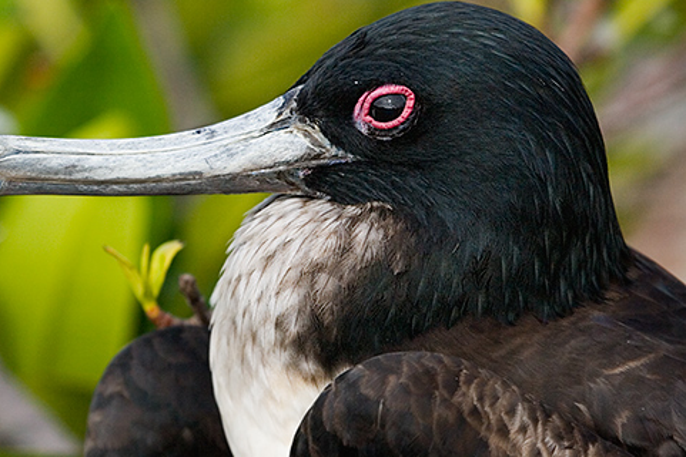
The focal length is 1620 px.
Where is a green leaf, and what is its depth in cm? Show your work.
Position in the image: (62, 288)
Edges: (44, 399), (90, 125)
Size in pixels = √((90 − 44)² + (399 − 125)²) = 278 px
Actual size ≈ 7.5 cm
Depth = focal length × actual size / size in pixels = 1620 × 7.5 / 278 = 43.7 cm
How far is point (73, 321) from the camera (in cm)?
43.7
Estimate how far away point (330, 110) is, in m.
0.35
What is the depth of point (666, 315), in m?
0.35
